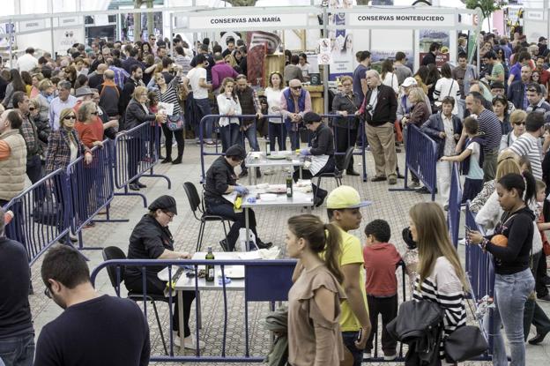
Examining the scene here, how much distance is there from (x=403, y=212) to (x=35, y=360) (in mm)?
9860

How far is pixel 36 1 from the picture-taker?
1294 inches

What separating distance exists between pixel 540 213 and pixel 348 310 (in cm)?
427

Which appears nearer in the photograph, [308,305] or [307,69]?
[308,305]

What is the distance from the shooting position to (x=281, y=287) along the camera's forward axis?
24.8ft

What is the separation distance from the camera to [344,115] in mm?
15992

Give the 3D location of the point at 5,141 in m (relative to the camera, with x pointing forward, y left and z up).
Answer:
(10.53, 3.05, 0.47)

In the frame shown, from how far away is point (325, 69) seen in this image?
18.4 meters

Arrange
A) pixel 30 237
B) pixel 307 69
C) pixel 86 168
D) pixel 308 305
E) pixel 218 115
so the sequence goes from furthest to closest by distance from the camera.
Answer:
pixel 307 69 > pixel 218 115 > pixel 86 168 > pixel 30 237 > pixel 308 305

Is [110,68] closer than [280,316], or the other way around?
[280,316]

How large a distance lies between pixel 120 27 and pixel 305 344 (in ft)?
129

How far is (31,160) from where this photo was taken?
41.8 feet

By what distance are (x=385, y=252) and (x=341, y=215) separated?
1.01 metres

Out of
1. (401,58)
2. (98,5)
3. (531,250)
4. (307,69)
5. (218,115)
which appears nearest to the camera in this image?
(531,250)

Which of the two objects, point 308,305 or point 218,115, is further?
point 218,115

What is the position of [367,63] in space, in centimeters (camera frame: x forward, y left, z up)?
(1934, -192, 248)

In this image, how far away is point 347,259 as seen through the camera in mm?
6051

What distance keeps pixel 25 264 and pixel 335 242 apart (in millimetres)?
2290

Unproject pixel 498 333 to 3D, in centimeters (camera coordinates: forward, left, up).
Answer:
(745, -179, -121)

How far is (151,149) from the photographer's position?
15609 mm

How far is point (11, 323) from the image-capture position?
641 centimetres

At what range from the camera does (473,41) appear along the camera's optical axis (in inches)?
969

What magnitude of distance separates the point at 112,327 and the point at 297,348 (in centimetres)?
129
